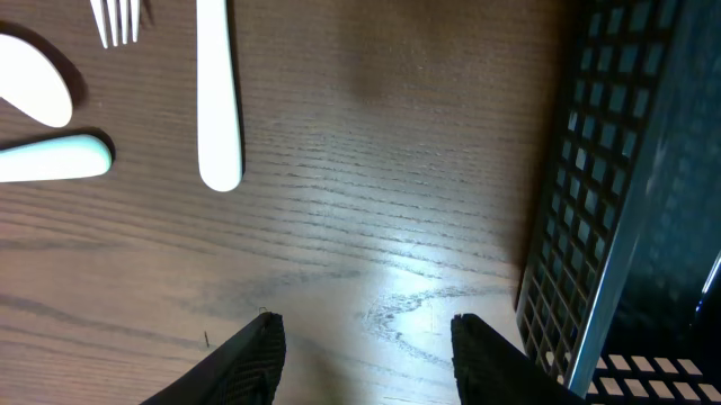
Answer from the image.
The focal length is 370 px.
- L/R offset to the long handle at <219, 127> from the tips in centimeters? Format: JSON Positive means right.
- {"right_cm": -7.1}
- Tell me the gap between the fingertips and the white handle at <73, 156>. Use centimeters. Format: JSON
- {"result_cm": 18.6}
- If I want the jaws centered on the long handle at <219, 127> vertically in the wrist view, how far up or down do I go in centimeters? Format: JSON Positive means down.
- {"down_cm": -2.6}
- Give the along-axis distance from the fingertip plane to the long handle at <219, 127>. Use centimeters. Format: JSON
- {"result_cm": 10.8}
